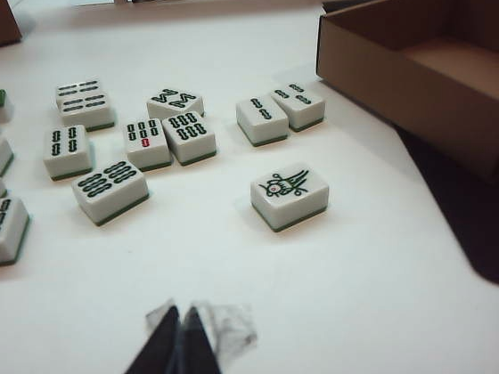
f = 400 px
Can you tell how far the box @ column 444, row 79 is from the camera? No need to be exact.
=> 0.28 m.
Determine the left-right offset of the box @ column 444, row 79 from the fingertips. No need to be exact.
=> 0.16 m to the right.
